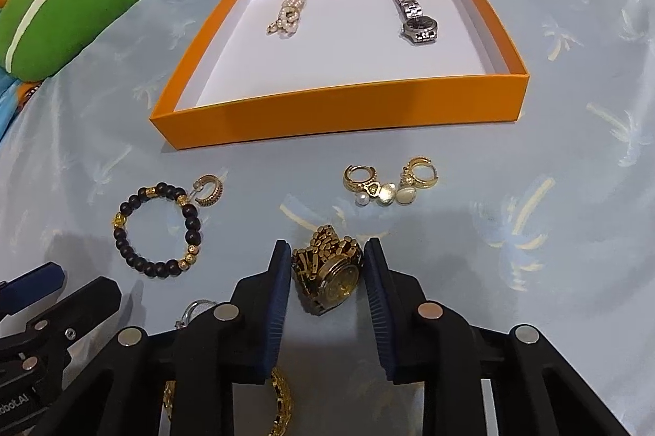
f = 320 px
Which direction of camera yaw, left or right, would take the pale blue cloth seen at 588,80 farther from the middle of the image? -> left
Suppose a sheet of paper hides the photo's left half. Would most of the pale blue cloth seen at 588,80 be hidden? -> no
